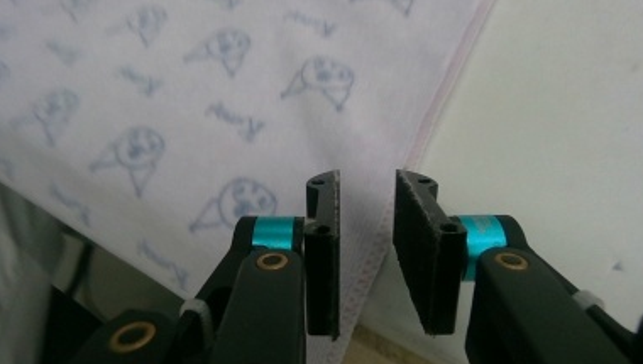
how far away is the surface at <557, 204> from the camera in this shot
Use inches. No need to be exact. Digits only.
4
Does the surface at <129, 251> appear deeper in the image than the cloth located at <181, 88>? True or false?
false
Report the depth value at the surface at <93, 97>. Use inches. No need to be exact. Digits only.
7
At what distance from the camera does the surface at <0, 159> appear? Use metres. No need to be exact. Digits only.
0.17
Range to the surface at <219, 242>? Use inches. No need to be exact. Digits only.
5
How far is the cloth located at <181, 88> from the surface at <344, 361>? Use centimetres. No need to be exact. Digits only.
13
